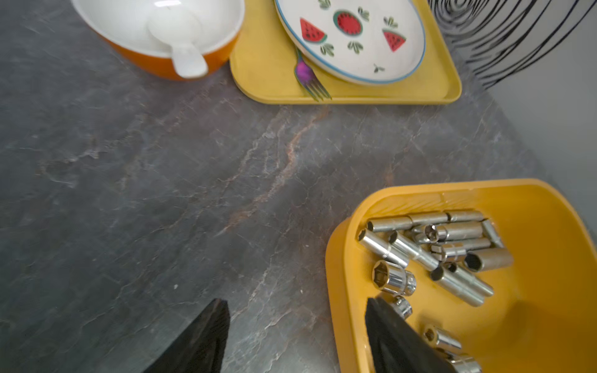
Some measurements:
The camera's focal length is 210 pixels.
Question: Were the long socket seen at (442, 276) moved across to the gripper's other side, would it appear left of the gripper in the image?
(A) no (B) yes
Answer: (B)

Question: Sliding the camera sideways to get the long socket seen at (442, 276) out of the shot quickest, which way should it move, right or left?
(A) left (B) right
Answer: (A)

